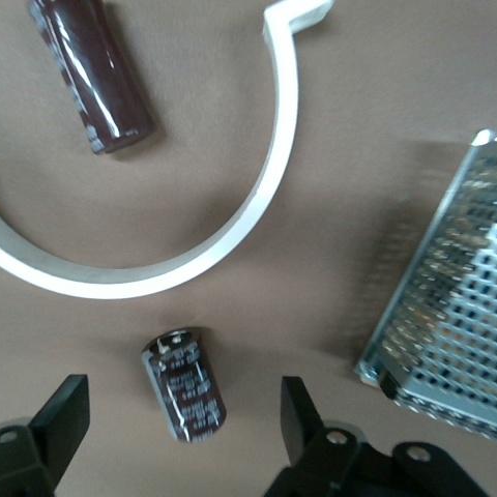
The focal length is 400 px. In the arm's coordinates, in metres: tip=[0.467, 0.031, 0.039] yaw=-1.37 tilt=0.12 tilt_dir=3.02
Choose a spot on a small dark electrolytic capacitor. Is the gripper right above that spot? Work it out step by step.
Small dark electrolytic capacitor: at (185, 385)
Going straight down, the gripper lands at: (189, 376)
Gap right in the picture: about -0.002 m
Gap up in the picture: about -0.005 m
Picture right, in the arm's axes = (cos(yaw), sin(yaw)) = (cos(-1.37), sin(-1.37)) = (0.199, -0.980)
Picture up, in the arm's axes = (-sin(yaw), cos(yaw)) = (0.980, 0.199)
Move = gap right * picture right + gap up * picture up = -0.002 * (0.199, -0.980) + (-0.005) * (0.980, 0.199) = (-0.005, 0.001) m
New position = tip + move = (0.467, 0.031) + (-0.005, 0.001) = (0.462, 0.032) m
Distance to move = sqrt((-0.005)^2 + 0.001^2) = 0.005 m
Lined up (within 0.02 m)? 0.005 < 0.02, so yes
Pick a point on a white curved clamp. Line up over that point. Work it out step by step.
White curved clamp: at (134, 274)
Going straight down, the gripper lands at: (189, 376)
Gap right in the picture: about -0.025 m
Gap up in the picture: about 0.047 m
Picture right, in the arm's axes = (cos(yaw), sin(yaw)) = (cos(-1.37), sin(-1.37)) = (0.199, -0.980)
Picture up, in the arm's axes = (-sin(yaw), cos(yaw)) = (0.980, 0.199)
Move = gap right * picture right + gap up * picture up = -0.025 * (0.199, -0.980) + 0.047 * (0.980, 0.199) = (0.041, 0.034) m
New position = tip + move = (0.467, 0.031) + (0.041, 0.034) = (0.508, 0.065) m
Distance to move = sqrt(0.041^2 + 0.034^2) = 0.053 m
Lined up before the move (within 0.02 m)? 0.053 >= 0.02, so no
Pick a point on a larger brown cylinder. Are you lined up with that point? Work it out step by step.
Larger brown cylinder: at (92, 74)
Going straight down, the gripper lands at: (189, 376)
Gap right in the picture: about -0.033 m
Gap up in the picture: about 0.131 m
Picture right, in the arm's axes = (cos(yaw), sin(yaw)) = (cos(-1.37), sin(-1.37)) = (0.199, -0.980)
Picture up, in the arm's axes = (-sin(yaw), cos(yaw)) = (0.980, 0.199)
Move = gap right * picture right + gap up * picture up = -0.033 * (0.199, -0.980) + 0.131 * (0.980, 0.199) = (0.122, 0.058) m
New position = tip + move = (0.467, 0.031) + (0.122, 0.058) = (0.589, 0.089) m
Distance to move = sqrt(0.122^2 + 0.058^2) = 0.135 m
Lined up (within 0.02 m)? 0.135 >= 0.02, so no
